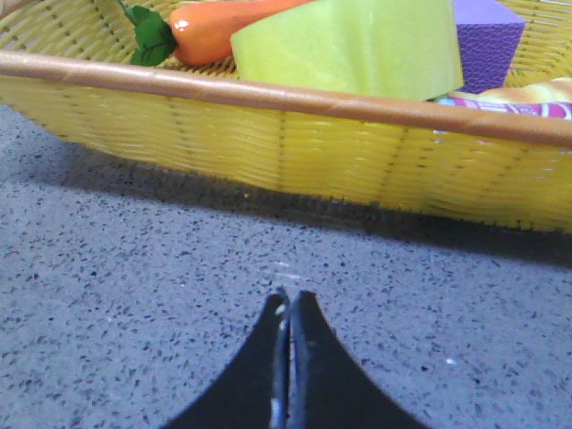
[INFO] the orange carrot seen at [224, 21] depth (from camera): 316 millimetres
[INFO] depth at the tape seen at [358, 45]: 179 millimetres
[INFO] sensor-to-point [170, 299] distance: 171 millimetres
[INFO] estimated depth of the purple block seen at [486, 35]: 282 millimetres
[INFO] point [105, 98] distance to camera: 177 millimetres
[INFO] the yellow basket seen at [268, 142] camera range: 183 millimetres
